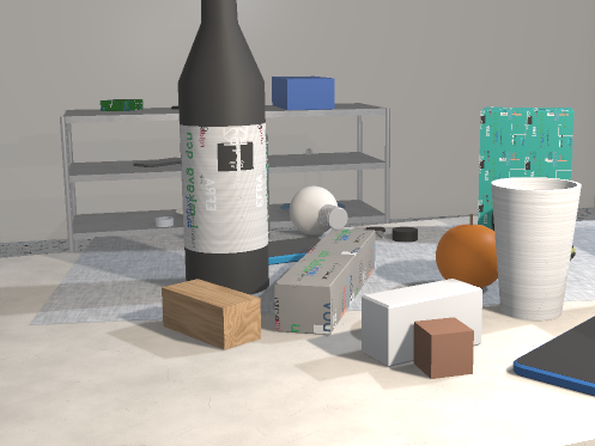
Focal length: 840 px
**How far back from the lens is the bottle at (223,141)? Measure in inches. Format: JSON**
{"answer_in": 28.0}

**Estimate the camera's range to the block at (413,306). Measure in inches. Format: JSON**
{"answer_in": 22.4}

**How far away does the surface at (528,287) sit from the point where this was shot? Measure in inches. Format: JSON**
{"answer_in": 25.7}

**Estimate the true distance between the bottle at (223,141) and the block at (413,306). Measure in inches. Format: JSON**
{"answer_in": 9.3}

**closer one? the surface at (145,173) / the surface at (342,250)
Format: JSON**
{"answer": "surface at (342,250)"}

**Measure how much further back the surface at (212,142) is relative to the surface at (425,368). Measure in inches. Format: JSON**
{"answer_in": 6.2}

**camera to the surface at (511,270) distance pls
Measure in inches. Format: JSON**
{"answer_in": 25.8}

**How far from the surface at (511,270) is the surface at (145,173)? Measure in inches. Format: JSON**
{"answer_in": 63.6}

